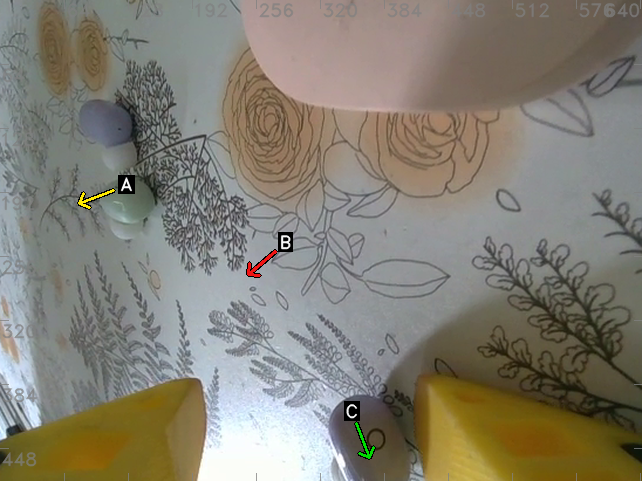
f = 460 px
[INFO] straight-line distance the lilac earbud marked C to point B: 5.8 cm
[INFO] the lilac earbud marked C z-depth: 9.5 cm
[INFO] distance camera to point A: 21.1 cm
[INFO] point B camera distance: 13.1 cm
